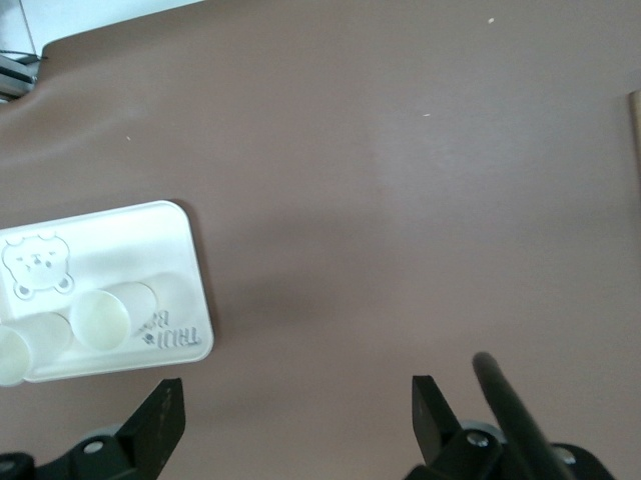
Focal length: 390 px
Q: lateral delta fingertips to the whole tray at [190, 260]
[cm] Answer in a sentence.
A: It comes to 16.2cm left.
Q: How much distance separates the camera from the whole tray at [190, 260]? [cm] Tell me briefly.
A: Around 51.6cm.
